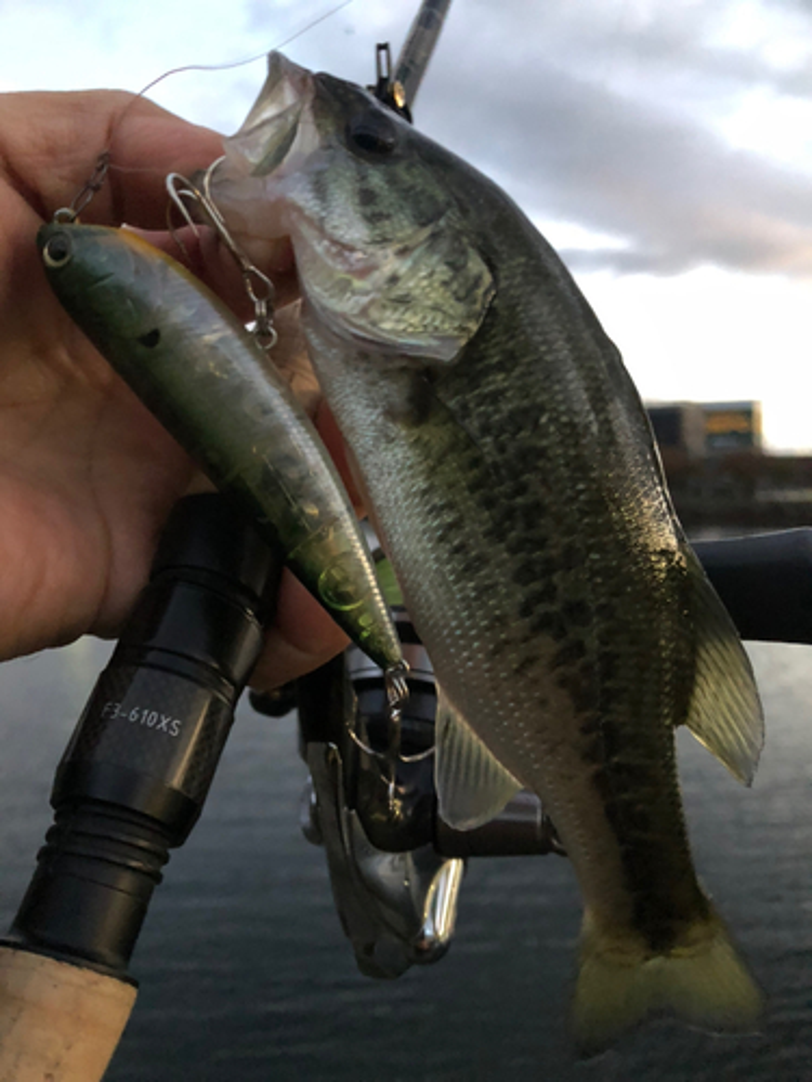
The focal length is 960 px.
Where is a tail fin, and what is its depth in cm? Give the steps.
Position in the image: (661, 985)
Endpoints: (577, 992), (752, 981)
Size in the image = √((752 − 577)² + (992 − 981)²) = 175 px
True size ≈ 3.3 cm
Distance = focal length × true size / size in the image = 960 × 3.3 / 175 = 18.1 cm
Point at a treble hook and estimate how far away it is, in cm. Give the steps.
Position in the image: (221, 230)
Endpoints: (180, 174), (276, 342)
Size in the image = √((276 − 180)² + (342 − 174)²) = 193 px
True size ≈ 3.7 cm
Distance = focal length × true size / size in the image = 960 × 3.7 / 193 = 18.4 cm
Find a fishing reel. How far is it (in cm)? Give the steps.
Position in the image: (390, 803)
Endpoints: (373, 539), (429, 959)
Size in the image = √((429 − 373)² + (959 − 539)²) = 424 px
True size ≈ 11.9 cm
Distance = focal length × true size / size in the image = 960 × 11.9 / 424 = 26.9 cm
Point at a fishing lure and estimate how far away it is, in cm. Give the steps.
Position in the image: (226, 416)
Endpoints: (74, 221), (403, 693)
Size in the image = √((403 − 74)² + (693 − 221)²) = 575 px
True size ≈ 9.9 cm
Distance = focal length × true size / size in the image = 960 × 9.9 / 575 = 16.5 cm
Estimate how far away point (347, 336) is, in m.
0.183
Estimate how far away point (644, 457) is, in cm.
18.1
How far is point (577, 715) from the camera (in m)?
0.178
